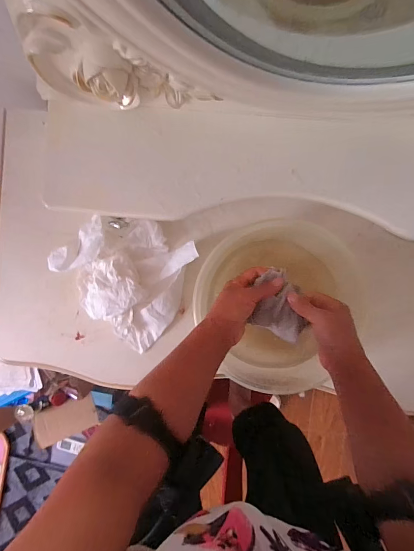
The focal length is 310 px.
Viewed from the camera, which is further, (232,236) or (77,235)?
(77,235)

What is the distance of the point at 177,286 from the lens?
507mm

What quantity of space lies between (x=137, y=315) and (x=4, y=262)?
0.820 ft

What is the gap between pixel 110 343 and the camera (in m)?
0.561

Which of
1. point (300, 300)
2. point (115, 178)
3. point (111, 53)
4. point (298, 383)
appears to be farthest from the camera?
point (115, 178)

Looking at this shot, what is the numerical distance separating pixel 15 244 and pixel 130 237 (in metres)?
0.201

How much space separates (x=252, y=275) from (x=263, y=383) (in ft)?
0.548

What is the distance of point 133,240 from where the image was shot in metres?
0.516

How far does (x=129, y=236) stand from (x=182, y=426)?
31.6 cm

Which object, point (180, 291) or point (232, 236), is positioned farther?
point (180, 291)

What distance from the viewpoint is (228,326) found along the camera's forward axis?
1.209ft

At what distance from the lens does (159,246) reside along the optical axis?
509mm

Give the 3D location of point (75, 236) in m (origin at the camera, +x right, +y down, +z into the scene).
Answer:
(-0.219, -0.065, 0.518)

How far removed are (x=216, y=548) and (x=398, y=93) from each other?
1.628 ft

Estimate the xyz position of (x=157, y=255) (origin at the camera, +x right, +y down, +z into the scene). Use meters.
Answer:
(-0.085, -0.035, 0.526)

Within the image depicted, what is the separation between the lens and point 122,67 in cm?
32.8

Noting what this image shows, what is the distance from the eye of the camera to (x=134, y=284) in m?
0.484

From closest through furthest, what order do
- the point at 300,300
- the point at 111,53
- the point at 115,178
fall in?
the point at 111,53
the point at 300,300
the point at 115,178

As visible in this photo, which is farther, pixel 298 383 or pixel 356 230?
pixel 356 230

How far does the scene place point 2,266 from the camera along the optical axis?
0.534 m

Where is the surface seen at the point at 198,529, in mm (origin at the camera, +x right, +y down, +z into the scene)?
(-6, 191, 233)

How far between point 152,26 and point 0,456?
162.8 centimetres

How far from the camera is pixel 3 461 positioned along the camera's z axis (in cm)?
129.5
